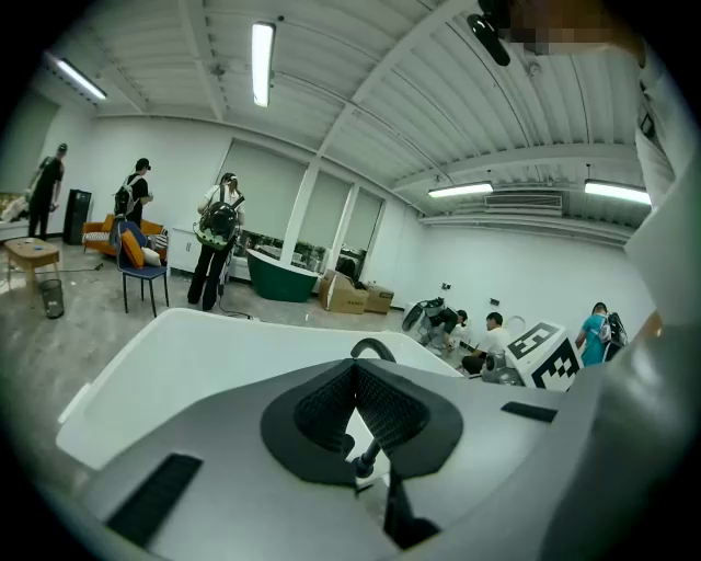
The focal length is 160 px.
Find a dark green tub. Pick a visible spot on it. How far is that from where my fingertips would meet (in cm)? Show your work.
Where the fingertips would meet: at (363, 356), depth ≈ 11.0 cm
Dark green tub: at (283, 273), depth ≈ 232.4 cm
Forward = object depth - fingertip depth = 232.4 - 11.0 = 221.4 cm
Right of the fingertips ≈ -102.4 cm
Down from the fingertips ≈ -16.1 cm
Straight-line distance = √(forward² + right² + down²) = √(221.4² + (-102.4)² + (-16.1)²) = 244.5 cm
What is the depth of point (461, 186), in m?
2.027
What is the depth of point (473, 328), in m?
2.716
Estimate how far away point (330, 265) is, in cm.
336.0
